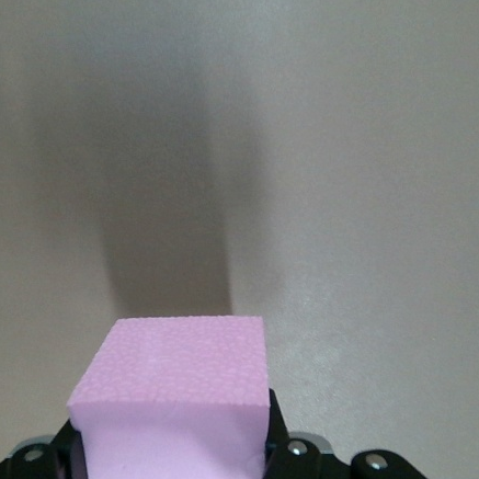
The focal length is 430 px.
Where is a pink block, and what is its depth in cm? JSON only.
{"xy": [168, 405], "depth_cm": 11.9}
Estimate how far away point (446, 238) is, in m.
0.246
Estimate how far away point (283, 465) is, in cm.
10.6
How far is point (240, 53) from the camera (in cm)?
24.5
